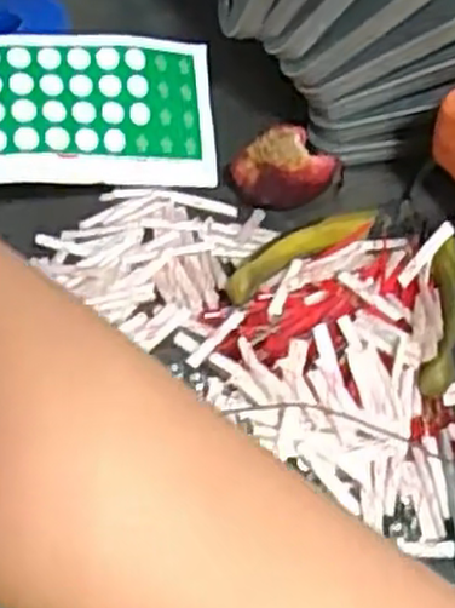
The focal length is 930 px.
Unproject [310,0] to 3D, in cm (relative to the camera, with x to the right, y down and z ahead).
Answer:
(3.6, -13.2, 39.3)

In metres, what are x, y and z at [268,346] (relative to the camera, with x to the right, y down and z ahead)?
(0.016, 0.016, 0.369)

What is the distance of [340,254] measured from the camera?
1.318 feet

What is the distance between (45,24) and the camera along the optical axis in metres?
0.42

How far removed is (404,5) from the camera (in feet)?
1.28

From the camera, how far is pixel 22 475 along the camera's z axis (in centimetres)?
19.5

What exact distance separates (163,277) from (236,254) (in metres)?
0.03

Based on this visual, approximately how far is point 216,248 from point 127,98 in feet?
0.27

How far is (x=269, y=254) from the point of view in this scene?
0.39 m

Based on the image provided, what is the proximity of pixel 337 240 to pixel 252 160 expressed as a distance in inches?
2.21

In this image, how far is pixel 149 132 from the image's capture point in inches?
16.66

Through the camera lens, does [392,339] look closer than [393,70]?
Yes

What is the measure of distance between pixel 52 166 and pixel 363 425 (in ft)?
0.55

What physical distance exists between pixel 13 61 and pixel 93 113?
41 mm

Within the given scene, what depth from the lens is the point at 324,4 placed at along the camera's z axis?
1.293 ft

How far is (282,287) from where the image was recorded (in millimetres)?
389

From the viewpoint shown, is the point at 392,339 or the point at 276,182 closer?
the point at 392,339

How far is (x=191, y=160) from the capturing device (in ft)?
1.43

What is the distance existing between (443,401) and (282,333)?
6.7cm

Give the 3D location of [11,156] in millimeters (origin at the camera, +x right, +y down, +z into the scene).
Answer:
(-90, -62, 391)
